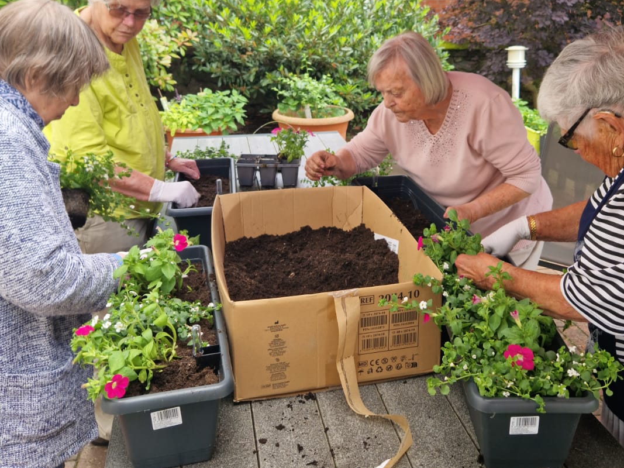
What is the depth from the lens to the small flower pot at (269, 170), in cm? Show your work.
Opposite edges: (268, 155), (266, 189)
Real size parallel to the image plane ~ 15.5 cm
Apparent size = sqrt((268 - 266)**2 + (189 - 155)**2) = 34 px
Focal length ~ 600 px
Depth = focal length * real size / apparent size = 600 * 15.5 / 34 = 273.5 cm
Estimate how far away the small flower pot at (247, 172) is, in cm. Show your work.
Opposite edges: (248, 154), (244, 190)
Real size parallel to the image plane ~ 15.9 cm
Apparent size = sqrt((248 - 244)**2 + (190 - 154)**2) = 36 px
Depth = focal length * real size / apparent size = 600 * 15.9 / 36 = 265.0 cm
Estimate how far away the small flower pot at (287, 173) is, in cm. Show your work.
Opposite edges: (289, 161), (289, 188)
Real size parallel to the image plane ~ 11.9 cm
Apparent size = 188 - 161 = 27 px
Depth = focal length * real size / apparent size = 600 * 11.9 / 27 = 264.4 cm
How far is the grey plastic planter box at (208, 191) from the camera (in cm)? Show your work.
Opposite edges: (227, 157), (191, 237)
Real size parallel to the image plane ~ 33.3 cm
Apparent size = sqrt((227 - 191)**2 + (237 - 157)**2) = 88 px
Depth = focal length * real size / apparent size = 600 * 33.3 / 88 = 227.0 cm
